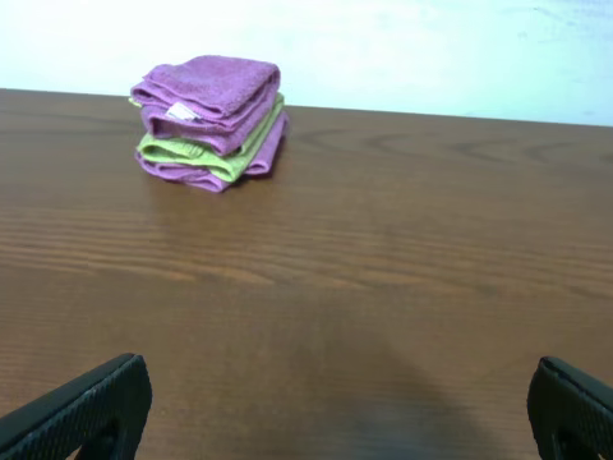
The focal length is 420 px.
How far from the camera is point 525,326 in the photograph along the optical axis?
29.4 cm

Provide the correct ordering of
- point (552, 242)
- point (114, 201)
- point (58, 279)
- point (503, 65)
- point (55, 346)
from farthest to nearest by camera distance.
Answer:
point (503, 65) → point (114, 201) → point (552, 242) → point (58, 279) → point (55, 346)

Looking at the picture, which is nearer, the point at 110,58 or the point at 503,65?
the point at 503,65

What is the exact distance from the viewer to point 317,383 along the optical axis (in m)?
0.260

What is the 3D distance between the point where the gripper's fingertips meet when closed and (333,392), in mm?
174

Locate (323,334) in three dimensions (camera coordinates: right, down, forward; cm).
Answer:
(1.3, 7.3, 29.0)

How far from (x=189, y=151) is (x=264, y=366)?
0.219 meters

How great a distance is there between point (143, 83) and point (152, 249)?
0.495 ft

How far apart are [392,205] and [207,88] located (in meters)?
0.208

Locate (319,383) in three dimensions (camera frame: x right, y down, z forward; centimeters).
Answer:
(0.9, 9.7, 26.0)

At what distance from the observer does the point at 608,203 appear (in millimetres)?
423

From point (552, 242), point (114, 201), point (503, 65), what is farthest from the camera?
point (503, 65)

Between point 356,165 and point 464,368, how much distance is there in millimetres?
266

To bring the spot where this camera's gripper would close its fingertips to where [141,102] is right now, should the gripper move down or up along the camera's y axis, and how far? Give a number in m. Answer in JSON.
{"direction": "up", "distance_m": 0.146}

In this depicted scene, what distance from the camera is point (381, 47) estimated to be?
21.87 inches

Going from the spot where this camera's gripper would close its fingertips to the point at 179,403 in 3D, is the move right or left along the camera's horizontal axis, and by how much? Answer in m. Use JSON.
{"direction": "left", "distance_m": 0.081}

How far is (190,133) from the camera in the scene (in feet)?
1.246

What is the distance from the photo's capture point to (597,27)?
51.6cm

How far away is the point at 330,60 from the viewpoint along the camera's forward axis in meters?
0.571

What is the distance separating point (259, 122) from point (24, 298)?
0.257 meters

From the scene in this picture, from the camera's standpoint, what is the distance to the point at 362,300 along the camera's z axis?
0.313 metres

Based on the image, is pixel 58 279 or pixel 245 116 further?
pixel 245 116

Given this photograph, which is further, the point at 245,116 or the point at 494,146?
the point at 494,146

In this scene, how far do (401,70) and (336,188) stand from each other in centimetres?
24.6

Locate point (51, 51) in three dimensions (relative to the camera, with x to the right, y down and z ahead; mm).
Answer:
(-350, -246, 595)

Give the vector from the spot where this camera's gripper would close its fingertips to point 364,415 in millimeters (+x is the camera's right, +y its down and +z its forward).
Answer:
(29, 77, 148)

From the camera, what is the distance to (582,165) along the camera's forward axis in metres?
0.487
